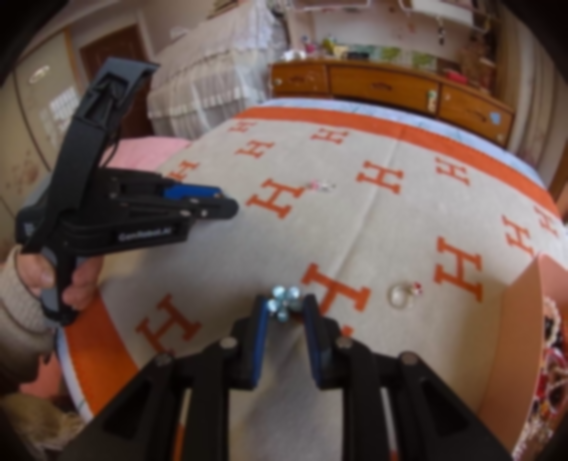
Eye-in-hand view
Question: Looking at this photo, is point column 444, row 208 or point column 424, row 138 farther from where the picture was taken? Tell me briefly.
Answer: Point column 424, row 138 is more distant.

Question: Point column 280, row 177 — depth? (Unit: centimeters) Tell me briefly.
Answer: 22.2 centimetres, roughly.

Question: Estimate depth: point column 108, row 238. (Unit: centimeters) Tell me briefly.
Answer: Point column 108, row 238 sits about 8.9 centimetres away.

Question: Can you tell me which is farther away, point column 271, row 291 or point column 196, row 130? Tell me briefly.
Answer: That's point column 196, row 130.

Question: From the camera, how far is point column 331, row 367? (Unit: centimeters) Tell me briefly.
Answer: Point column 331, row 367 sits about 6.9 centimetres away.

